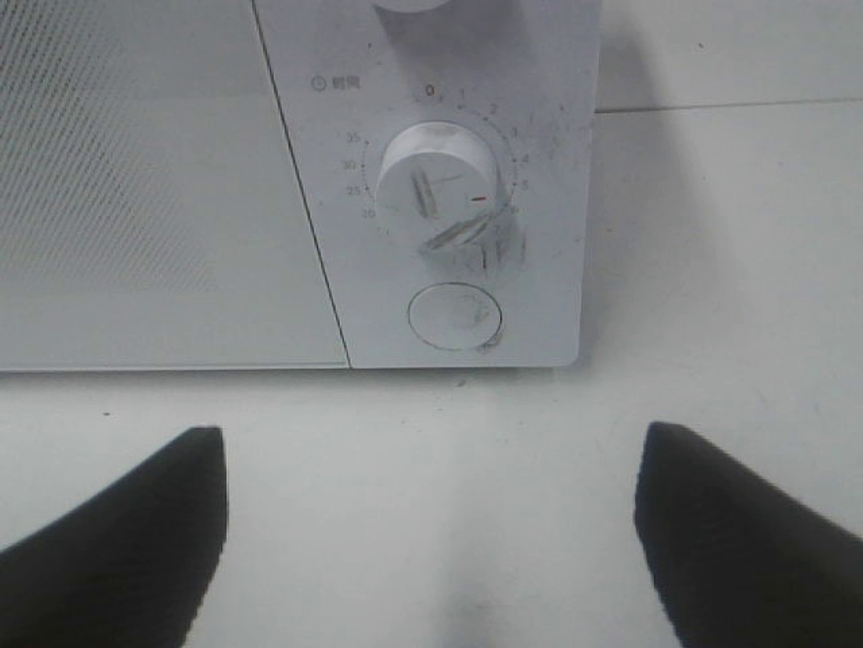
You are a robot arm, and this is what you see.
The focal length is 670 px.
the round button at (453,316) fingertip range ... 13.8 centimetres
